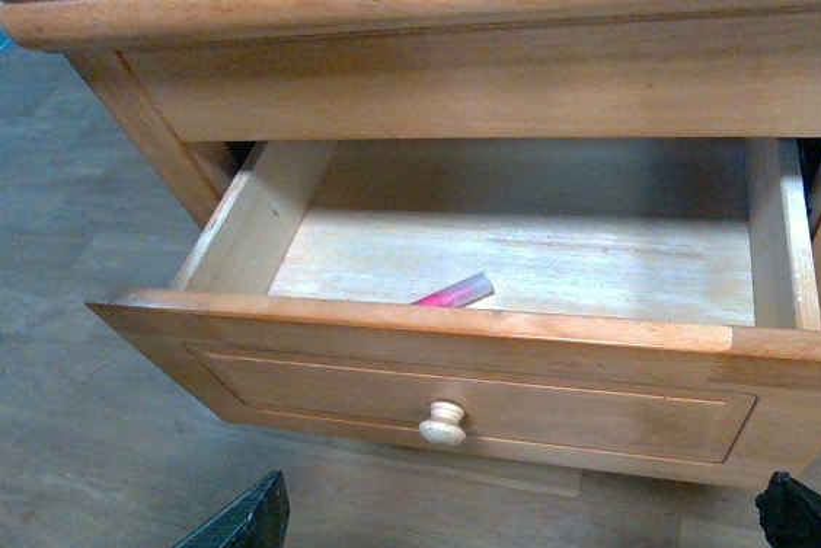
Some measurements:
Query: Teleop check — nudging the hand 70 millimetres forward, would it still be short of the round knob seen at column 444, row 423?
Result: yes
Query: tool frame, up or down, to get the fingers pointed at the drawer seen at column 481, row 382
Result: down
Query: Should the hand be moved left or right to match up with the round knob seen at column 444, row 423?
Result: left
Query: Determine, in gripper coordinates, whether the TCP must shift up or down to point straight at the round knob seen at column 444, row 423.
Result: down
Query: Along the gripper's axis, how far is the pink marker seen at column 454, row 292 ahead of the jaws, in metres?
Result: 0.277 metres
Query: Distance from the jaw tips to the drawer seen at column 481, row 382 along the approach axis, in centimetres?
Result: 16.0 centimetres
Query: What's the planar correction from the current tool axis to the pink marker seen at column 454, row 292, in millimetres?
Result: 16 millimetres left, then 85 millimetres down
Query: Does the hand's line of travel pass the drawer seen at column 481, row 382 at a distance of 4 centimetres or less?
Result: no
